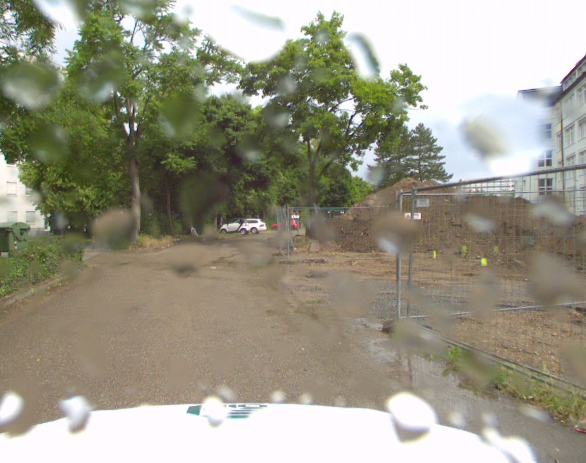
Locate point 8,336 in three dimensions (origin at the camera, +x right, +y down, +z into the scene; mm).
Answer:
(-3999, 1454, 6448)

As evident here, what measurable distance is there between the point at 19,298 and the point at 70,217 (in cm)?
2995

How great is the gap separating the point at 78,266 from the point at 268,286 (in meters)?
6.19

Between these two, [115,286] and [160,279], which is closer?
[115,286]

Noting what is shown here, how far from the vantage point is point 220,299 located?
10265 millimetres

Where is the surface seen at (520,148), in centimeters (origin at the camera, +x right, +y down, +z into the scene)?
(3566, -1332, 8600)

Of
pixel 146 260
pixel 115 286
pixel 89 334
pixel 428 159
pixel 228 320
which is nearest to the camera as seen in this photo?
pixel 89 334

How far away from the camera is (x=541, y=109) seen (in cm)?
7751

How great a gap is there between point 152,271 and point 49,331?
8679 mm

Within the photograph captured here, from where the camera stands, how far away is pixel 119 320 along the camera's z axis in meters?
7.76

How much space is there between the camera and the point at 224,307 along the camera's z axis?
9.33m

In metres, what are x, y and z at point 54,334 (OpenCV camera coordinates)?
(-3.34, 1.43, 6.51)

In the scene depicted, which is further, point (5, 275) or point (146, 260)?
point (146, 260)

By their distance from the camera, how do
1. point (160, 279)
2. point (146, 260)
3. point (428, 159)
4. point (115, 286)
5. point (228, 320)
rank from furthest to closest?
point (428, 159) → point (146, 260) → point (160, 279) → point (115, 286) → point (228, 320)

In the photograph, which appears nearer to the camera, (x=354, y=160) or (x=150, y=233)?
(x=150, y=233)

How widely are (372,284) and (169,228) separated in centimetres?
2117

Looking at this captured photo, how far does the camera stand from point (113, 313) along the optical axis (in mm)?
8280

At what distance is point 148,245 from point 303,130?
30.6 feet

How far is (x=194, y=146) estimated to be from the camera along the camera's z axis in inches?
962

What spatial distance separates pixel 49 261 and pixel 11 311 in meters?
3.22

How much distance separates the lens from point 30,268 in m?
9.60

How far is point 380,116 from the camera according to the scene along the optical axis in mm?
22095

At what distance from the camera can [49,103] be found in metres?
9.45
